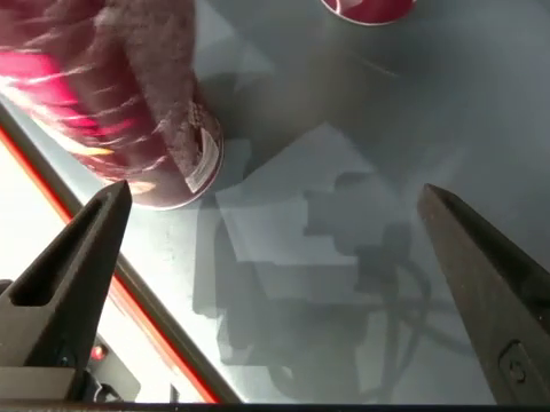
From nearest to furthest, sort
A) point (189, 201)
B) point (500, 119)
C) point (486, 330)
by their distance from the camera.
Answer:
point (486, 330) < point (189, 201) < point (500, 119)

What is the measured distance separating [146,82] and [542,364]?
0.372 feet

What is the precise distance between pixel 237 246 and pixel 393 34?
16.8cm

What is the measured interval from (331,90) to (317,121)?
0.074 feet

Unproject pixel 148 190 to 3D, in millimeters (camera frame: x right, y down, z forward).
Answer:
(-57, -7, 166)

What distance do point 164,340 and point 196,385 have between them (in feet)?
0.090

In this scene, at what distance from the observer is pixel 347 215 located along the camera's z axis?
0.214 metres

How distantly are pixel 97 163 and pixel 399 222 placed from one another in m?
0.160

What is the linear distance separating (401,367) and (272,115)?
0.156 meters

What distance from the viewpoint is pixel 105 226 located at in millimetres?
97

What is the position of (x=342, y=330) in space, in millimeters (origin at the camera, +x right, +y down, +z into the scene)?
(35, 66, 200)

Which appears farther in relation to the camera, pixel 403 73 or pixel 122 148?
pixel 403 73

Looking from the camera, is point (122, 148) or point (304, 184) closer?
point (122, 148)

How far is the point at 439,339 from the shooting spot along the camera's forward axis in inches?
8.02

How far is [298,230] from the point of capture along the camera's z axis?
20.9cm

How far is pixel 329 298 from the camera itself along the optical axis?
20.2 centimetres

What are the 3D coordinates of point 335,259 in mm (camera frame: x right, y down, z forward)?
(33, 29, 207)

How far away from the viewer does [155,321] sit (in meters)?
0.193

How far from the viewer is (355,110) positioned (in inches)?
9.00

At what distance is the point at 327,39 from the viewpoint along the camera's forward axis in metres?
0.238

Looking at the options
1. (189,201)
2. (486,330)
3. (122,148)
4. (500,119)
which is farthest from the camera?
(500,119)

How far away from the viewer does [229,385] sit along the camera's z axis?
18.9 centimetres

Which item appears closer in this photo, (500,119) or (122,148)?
(122,148)
